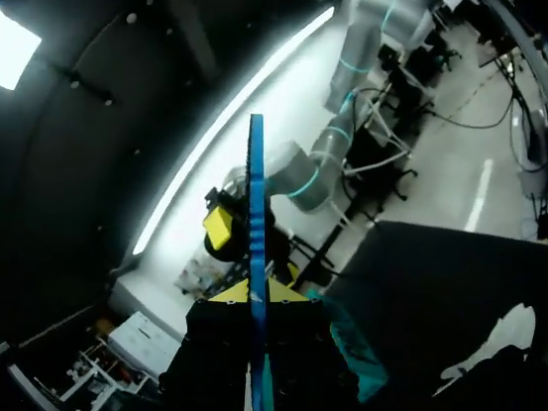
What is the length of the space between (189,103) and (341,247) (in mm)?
3176

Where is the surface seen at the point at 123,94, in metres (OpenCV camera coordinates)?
(-1.732, -1.294, 1.706)

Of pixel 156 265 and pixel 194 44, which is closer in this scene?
pixel 194 44

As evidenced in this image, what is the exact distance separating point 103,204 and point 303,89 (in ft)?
12.47

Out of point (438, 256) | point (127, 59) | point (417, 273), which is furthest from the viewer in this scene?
point (127, 59)

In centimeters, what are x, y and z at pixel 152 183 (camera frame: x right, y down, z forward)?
(-191.9, -34.0, 289.5)

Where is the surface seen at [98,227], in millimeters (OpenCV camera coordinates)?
(-2924, 388, 2585)

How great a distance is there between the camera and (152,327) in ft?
7.94

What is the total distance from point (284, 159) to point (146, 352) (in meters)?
3.09

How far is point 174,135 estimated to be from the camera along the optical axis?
2860 mm

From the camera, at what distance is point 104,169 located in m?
2.16

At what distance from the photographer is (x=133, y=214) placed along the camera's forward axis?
2.90m

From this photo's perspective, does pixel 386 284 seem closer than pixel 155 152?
Yes

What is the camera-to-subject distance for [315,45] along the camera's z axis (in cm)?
311.0

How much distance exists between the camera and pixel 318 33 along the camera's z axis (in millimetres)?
3085

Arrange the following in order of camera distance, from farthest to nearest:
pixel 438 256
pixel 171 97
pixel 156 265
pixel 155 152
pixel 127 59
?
1. pixel 156 265
2. pixel 155 152
3. pixel 171 97
4. pixel 127 59
5. pixel 438 256

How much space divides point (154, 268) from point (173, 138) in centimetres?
233.1

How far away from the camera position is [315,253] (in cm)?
316.4

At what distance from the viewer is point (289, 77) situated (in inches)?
123.24

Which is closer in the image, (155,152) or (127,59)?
(127,59)

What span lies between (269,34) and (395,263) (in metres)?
3.93

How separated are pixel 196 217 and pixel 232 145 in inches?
50.34

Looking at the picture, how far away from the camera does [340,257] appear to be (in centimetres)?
270.0
